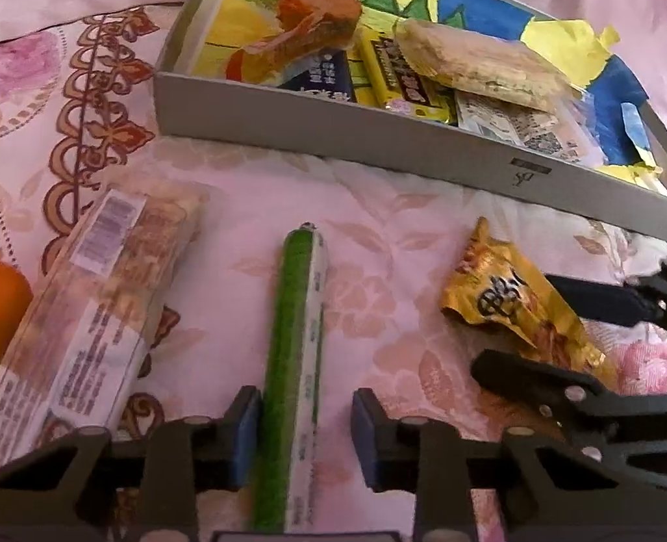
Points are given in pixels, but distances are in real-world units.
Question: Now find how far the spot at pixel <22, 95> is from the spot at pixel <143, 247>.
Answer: About 134 mm.

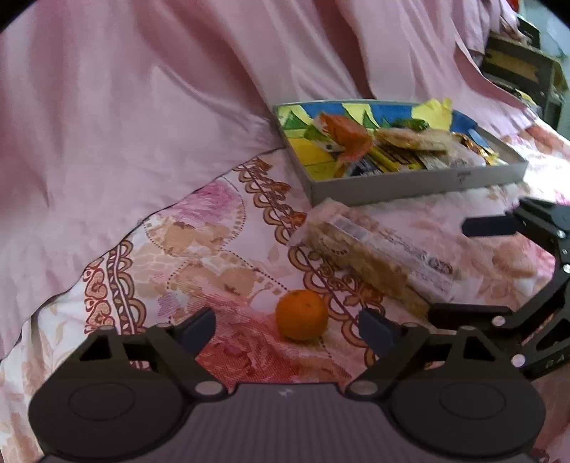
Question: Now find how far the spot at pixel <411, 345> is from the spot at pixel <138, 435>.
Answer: About 82 mm.

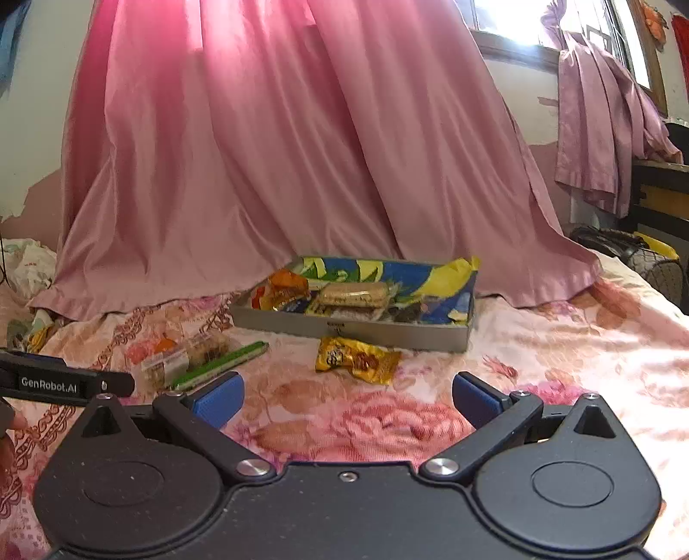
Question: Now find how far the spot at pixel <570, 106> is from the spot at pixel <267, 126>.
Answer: About 755 mm.

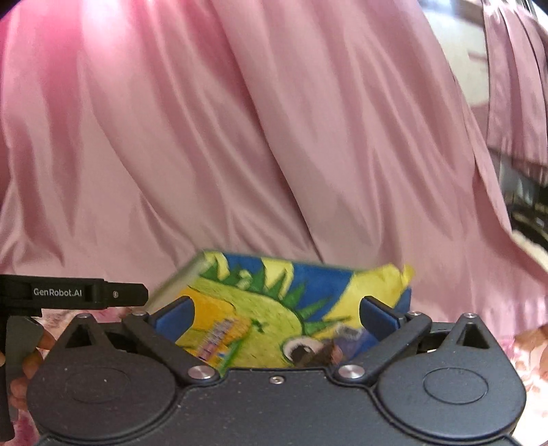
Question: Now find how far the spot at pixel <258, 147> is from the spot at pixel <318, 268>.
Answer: About 219 mm.

